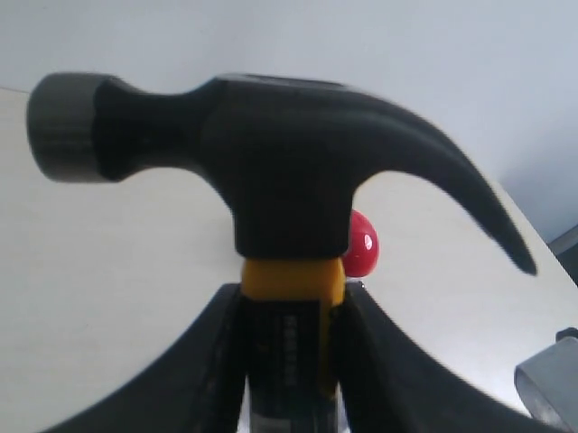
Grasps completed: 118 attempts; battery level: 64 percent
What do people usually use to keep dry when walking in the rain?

An umbrella or raincoat

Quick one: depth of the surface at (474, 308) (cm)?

~61.6 cm

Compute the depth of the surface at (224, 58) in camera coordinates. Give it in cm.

~50.6 cm

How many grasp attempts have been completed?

118 attempts

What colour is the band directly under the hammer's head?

Orange-yellow

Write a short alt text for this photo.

A black claw hammer with an orange band below its head is held up over a pale surface, with a shiny red object partly hidden behind it.

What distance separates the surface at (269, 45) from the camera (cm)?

~50.8 cm

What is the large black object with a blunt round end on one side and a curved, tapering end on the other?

It is the head of a claw hammer.

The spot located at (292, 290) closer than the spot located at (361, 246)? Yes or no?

yes

